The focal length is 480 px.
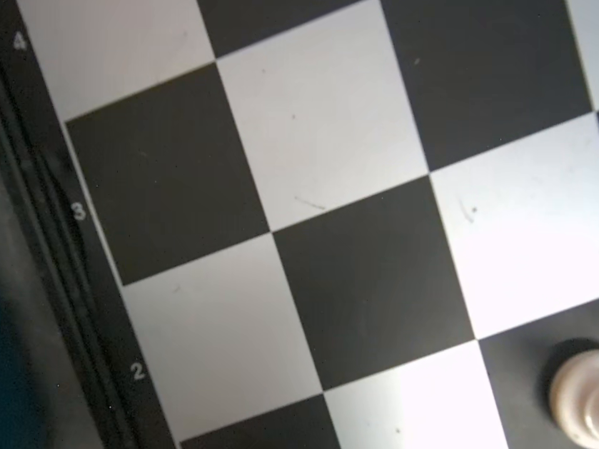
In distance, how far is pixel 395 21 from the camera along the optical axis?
105mm

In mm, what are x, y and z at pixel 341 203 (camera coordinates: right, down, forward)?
(9, -4, 105)

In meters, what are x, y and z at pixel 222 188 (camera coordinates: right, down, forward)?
(-0.017, -0.007, 0.106)

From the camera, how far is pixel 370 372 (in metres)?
0.10

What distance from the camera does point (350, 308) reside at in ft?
0.34

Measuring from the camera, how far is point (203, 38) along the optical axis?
10.6 centimetres

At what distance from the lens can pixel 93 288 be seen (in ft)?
0.35

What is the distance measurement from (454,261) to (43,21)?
0.328ft

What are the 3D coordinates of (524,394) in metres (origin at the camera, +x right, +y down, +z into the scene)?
(0.050, 0.036, 0.104)

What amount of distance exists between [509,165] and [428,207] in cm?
1.9

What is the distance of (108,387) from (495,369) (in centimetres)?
8.7

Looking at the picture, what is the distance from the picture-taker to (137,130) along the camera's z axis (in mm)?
106

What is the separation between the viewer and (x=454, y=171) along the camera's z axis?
105 mm

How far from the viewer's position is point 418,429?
104 millimetres

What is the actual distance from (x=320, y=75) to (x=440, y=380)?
0.07 metres

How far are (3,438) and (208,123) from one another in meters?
0.08

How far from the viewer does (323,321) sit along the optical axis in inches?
4.12
